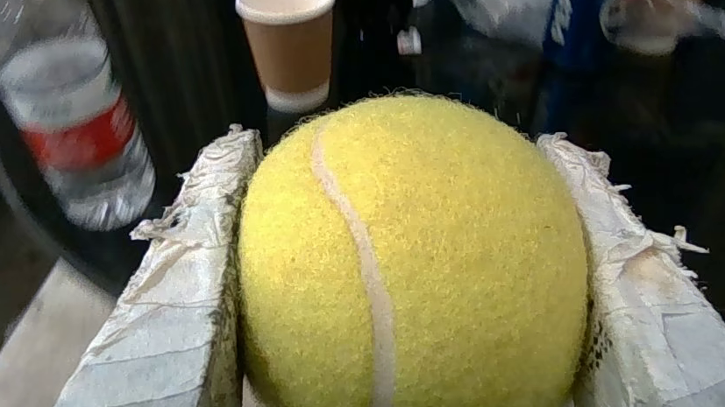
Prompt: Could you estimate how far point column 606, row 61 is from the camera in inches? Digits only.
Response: 20.8

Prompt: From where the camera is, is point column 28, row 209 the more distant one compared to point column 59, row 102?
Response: Yes

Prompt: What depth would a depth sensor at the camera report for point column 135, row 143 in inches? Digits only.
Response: 15.3

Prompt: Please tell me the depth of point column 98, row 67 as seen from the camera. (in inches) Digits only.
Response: 13.3

